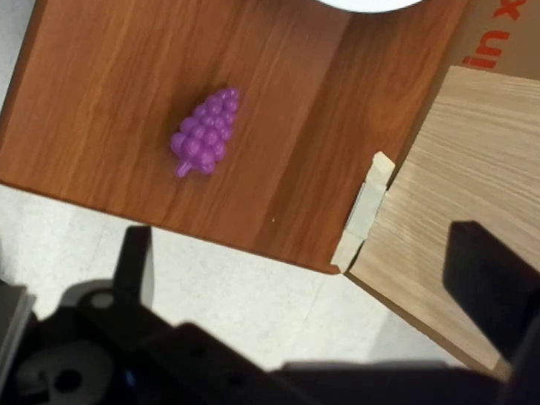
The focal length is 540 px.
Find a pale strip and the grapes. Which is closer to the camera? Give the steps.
Pale strip: pixel (363, 215), depth ~ 52.0 cm
Grapes: pixel (206, 132), depth ~ 42.1 cm
Compare the depths: 42.1 < 52.0
Answer: grapes
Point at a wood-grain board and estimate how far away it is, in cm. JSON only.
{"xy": [511, 144], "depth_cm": 44.6}
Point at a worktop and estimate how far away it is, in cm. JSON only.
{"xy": [90, 84], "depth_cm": 41.9}
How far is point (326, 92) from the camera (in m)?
0.47
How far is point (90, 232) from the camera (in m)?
1.19
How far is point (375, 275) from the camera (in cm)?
51.5
